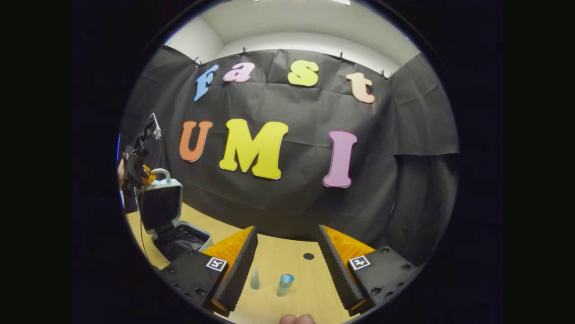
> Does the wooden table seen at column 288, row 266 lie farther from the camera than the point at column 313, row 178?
nope
